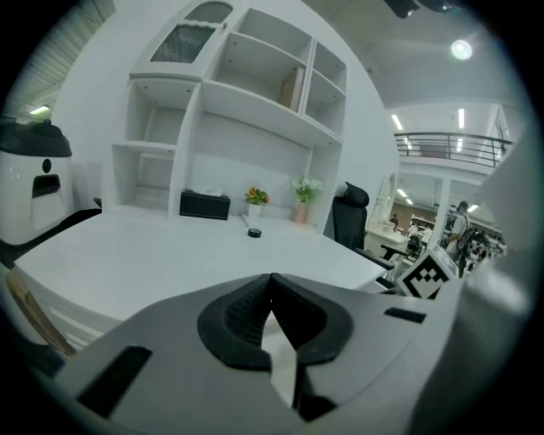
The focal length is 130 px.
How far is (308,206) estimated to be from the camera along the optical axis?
30.81 inches

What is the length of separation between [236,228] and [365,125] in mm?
1512

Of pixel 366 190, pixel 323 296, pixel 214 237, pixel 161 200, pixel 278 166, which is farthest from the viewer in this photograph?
pixel 366 190

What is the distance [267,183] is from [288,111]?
1.312 ft

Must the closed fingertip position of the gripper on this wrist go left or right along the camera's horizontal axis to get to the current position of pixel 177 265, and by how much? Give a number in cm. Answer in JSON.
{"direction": "left", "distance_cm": 18.6}

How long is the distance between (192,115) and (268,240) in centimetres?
52.9

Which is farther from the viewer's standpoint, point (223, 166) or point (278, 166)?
point (278, 166)

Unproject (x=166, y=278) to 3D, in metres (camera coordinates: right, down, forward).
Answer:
(-0.173, 0.108, 0.167)

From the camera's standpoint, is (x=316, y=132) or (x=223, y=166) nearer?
(x=316, y=132)

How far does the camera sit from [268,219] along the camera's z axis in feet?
2.373

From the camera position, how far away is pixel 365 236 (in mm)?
1330

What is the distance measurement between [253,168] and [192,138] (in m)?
0.348

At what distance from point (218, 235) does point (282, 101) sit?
26.34 inches

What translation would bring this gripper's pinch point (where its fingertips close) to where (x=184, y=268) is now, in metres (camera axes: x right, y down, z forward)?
(-0.170, 0.050, 0.098)

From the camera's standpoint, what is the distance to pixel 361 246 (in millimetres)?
1024

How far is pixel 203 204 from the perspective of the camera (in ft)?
1.660

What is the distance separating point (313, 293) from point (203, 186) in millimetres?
652

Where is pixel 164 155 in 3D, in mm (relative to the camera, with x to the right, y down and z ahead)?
(-507, -283, 486)

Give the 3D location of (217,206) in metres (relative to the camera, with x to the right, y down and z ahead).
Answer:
(-0.226, -0.036, 0.532)

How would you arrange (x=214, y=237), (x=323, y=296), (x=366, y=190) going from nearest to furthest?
(x=323, y=296) → (x=214, y=237) → (x=366, y=190)

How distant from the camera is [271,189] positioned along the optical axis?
30.32 inches

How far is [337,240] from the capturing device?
0.880 m

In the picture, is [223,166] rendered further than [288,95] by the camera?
Yes

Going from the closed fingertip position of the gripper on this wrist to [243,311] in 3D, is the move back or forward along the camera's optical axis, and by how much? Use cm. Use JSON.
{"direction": "back", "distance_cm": 4.5}

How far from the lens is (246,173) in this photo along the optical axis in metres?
0.686

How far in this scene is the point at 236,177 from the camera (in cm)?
67.2

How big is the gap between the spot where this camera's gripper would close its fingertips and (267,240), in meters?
0.341
